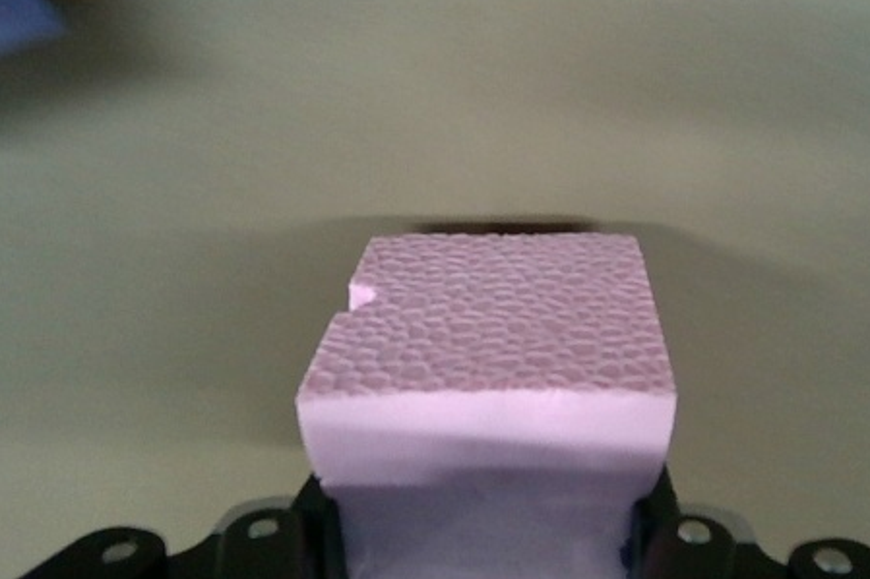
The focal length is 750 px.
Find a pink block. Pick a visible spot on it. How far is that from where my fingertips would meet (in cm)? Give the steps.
Where the fingertips would meet: pixel (497, 487), depth: about 16.4 cm
Pink block: pixel (489, 399), depth: about 11.5 cm
Ahead = object depth - fingertip depth = 11.5 - 16.4 = -4.9 cm
Right of the fingertips: about 0.2 cm
Down from the fingertips: about -3.2 cm
Total distance = sqrt(ahead^2 + right^2 + down^2) = sqrt((-4.9)^2 + 0.2^2 + (-3.2)^2) = 5.9 cm
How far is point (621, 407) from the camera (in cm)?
11.6
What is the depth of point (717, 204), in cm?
18.5
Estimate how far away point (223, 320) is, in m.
0.194
